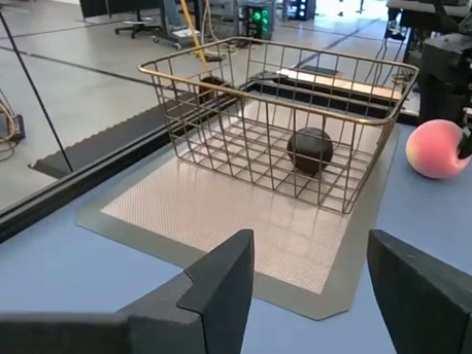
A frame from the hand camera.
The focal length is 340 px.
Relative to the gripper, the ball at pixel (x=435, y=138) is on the right.
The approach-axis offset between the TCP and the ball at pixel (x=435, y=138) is 31.7 cm.
